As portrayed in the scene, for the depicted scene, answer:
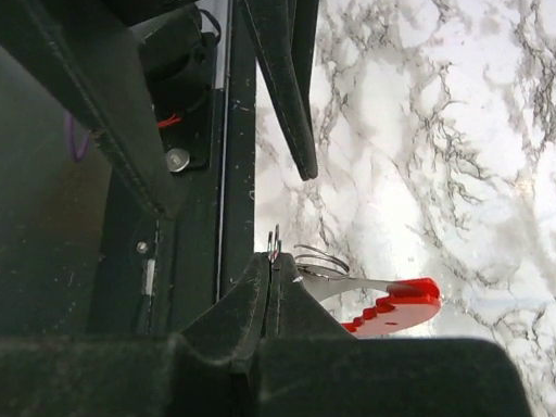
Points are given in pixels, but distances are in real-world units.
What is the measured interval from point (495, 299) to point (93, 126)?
34.6 cm

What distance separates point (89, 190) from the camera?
0.479 meters

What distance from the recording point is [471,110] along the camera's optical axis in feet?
1.425

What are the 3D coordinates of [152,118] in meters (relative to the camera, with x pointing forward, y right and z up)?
(0.155, -0.045, 0.032)

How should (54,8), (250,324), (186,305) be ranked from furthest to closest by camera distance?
(186,305) → (54,8) → (250,324)

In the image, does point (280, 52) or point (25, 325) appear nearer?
point (280, 52)

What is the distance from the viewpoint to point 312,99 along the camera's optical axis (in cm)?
47.7

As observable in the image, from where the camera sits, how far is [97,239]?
45.0 cm

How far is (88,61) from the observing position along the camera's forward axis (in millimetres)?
121

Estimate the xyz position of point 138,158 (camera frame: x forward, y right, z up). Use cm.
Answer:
(13.3, -4.3, 1.6)

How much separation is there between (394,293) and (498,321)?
220 mm

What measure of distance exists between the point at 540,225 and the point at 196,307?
12.69 inches

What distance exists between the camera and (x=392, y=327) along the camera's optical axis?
0.207 metres

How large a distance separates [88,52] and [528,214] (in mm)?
384

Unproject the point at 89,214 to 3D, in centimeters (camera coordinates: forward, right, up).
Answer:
(46.5, -20.3, -0.6)

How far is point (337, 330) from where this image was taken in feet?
0.264

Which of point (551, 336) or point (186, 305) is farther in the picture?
point (186, 305)

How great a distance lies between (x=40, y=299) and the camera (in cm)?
43.3

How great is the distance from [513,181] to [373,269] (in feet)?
0.520

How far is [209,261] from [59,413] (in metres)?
0.392

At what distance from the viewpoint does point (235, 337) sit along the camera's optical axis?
78 millimetres

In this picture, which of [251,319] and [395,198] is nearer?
[251,319]

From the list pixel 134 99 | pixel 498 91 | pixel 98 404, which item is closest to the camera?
pixel 98 404
